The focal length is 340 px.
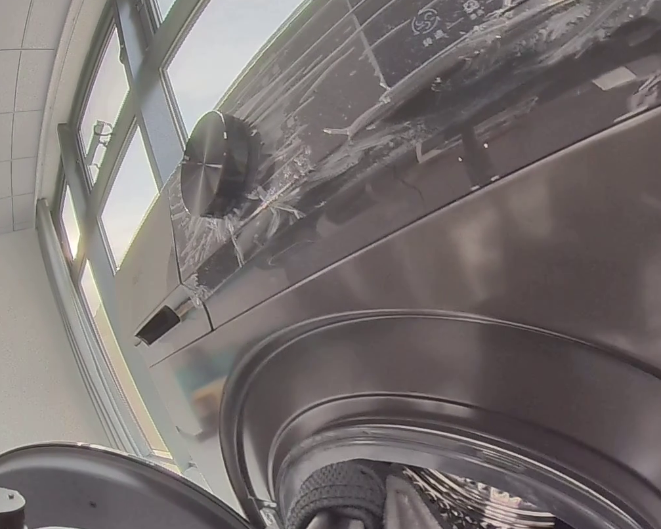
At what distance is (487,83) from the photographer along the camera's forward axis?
97mm

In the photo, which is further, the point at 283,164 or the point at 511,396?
the point at 283,164

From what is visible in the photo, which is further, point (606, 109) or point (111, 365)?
point (111, 365)

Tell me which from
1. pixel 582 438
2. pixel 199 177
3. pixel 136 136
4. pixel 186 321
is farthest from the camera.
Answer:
pixel 136 136

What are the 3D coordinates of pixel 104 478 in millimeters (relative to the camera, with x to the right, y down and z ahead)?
(-224, 198, 258)

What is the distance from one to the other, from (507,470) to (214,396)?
0.234 metres

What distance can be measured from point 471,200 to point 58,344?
4.362 meters

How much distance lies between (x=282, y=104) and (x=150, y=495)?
0.347 meters

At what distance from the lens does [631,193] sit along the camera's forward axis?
0.081m

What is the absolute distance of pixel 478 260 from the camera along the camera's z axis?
0.117m

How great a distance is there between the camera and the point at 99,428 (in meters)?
3.165

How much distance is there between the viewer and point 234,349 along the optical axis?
232mm

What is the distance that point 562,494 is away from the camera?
0.111 meters

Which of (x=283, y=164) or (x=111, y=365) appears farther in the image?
(x=111, y=365)

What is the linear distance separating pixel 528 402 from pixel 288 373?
14.2 cm

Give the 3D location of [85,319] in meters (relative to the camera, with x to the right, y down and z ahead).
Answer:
(-2.666, 0.537, 3.242)

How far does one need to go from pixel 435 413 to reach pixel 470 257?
3.23 inches

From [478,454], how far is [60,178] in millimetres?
3887

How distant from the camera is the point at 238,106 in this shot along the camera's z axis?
7.28 inches

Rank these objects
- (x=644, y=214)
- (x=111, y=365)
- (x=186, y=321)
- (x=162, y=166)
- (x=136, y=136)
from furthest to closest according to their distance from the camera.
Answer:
(x=111, y=365) > (x=136, y=136) > (x=162, y=166) > (x=186, y=321) > (x=644, y=214)

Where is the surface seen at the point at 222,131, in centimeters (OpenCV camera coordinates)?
(-5.9, -7.2, 17.8)

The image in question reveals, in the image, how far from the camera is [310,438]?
213 millimetres

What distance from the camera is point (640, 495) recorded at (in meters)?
0.091
